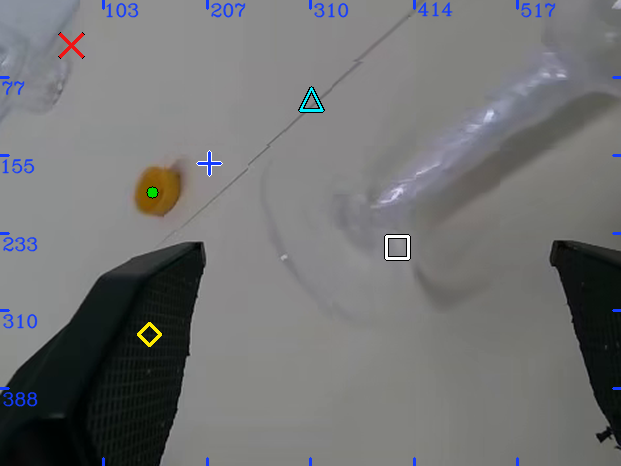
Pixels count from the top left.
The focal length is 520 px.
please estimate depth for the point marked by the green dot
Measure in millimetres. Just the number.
324

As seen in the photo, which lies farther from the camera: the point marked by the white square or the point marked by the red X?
point marked by the red X

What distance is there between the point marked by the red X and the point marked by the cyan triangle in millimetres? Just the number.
408

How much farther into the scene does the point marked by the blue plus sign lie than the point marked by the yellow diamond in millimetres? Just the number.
230

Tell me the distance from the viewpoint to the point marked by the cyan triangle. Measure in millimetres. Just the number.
251

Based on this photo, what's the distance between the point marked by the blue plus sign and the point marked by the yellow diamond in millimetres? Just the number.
240

